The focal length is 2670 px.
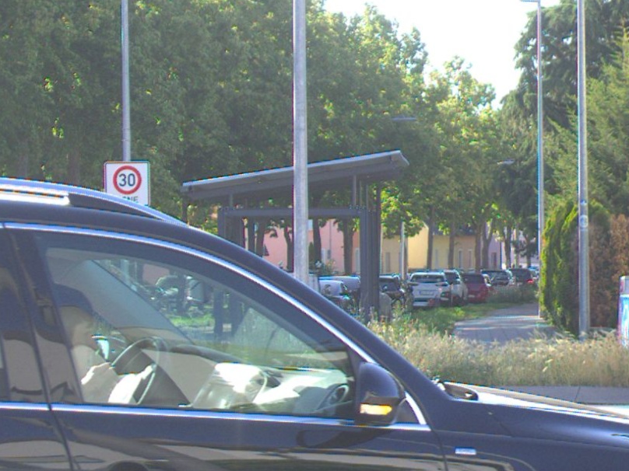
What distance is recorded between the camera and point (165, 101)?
61.9 m

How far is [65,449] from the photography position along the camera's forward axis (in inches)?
255

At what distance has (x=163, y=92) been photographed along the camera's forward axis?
62.3 m

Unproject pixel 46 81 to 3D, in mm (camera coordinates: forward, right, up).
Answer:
(54371, -5439, 3093)

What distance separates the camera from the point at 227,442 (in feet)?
21.9

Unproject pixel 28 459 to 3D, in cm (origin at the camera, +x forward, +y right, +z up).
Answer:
(641, -69, -54)

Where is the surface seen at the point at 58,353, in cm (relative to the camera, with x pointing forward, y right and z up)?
(818, -78, -36)

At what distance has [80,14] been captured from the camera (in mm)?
50425

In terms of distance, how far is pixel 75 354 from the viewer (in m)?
8.08

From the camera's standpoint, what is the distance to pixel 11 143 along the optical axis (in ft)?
217

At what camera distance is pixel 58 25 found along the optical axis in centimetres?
5050

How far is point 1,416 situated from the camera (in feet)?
25.6
